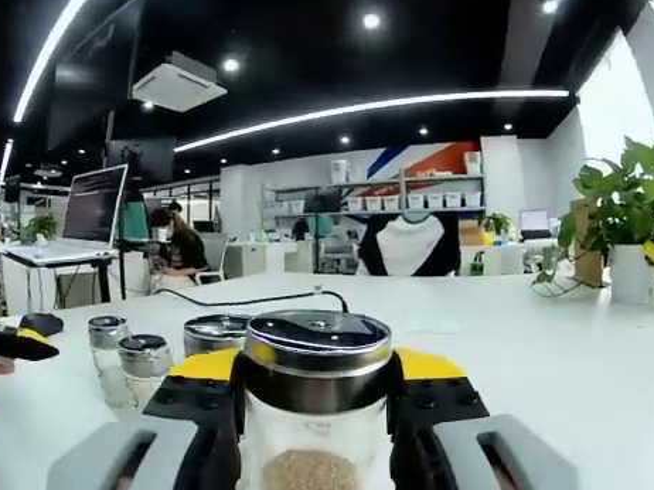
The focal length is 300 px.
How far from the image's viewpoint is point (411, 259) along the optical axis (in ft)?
3.827

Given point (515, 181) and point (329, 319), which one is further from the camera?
point (515, 181)

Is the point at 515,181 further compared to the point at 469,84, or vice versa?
the point at 515,181

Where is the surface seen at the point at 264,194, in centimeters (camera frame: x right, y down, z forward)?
(-122.3, -96.9, 566.4)

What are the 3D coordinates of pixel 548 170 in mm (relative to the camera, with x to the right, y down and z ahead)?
(3746, -1143, 3902)

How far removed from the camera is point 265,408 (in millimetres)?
91

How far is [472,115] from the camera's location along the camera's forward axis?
4.395m

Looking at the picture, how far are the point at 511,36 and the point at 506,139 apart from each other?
2.365 meters

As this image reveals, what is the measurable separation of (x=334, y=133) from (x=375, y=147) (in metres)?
0.825

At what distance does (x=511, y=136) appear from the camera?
4.194 metres

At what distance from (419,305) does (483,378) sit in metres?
0.382

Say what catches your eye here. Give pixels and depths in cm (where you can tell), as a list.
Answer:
- white table (603,375)
- chrome shaker lid (317,356): 8.6 cm

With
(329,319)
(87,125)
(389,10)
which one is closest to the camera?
(329,319)

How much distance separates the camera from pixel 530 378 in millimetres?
262

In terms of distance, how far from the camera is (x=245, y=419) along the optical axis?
0.096 m

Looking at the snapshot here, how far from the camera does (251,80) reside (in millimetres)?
3399

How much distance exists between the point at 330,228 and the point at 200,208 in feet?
9.744

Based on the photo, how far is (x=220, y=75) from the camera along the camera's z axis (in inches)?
126.17
